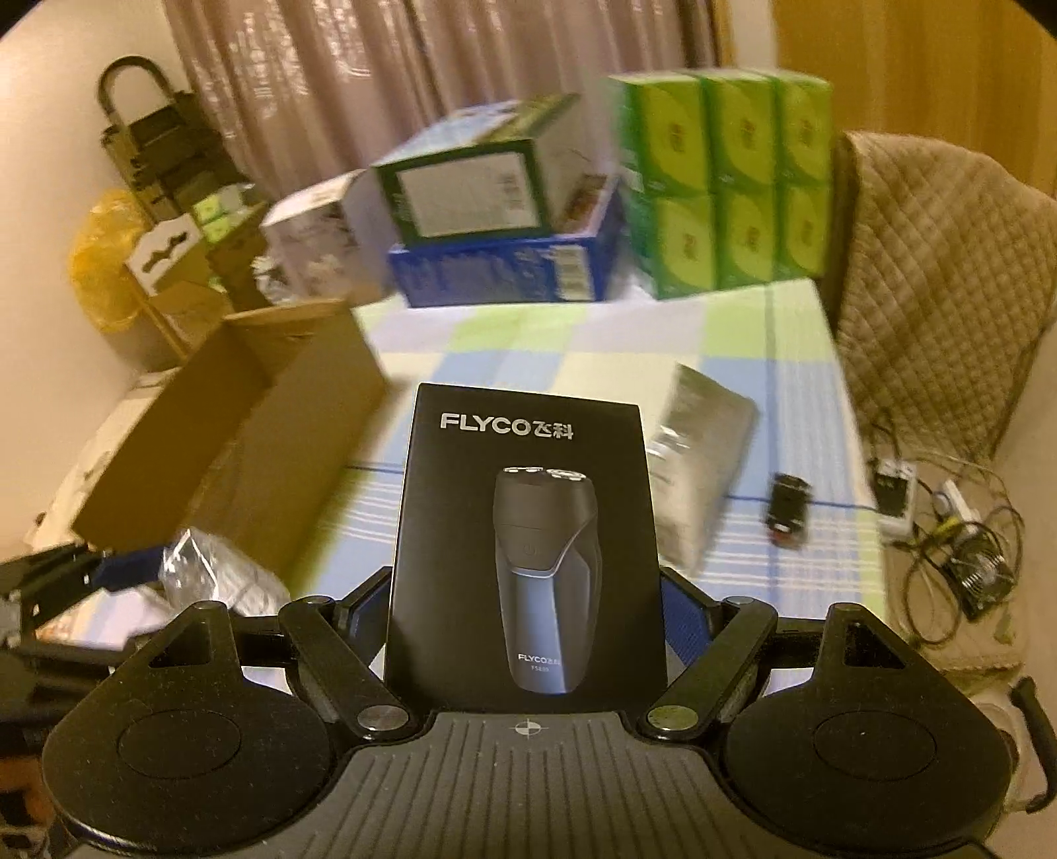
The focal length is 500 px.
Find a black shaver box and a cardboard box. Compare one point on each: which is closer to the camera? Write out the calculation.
Black shaver box: at (526, 604), depth ~ 11.0 cm
Cardboard box: at (240, 451), depth ~ 34.2 cm
Comparison: 11.0 < 34.2
Closer to the camera: black shaver box
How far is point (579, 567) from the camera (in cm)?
11.5
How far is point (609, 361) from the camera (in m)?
0.496
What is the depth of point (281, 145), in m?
1.402
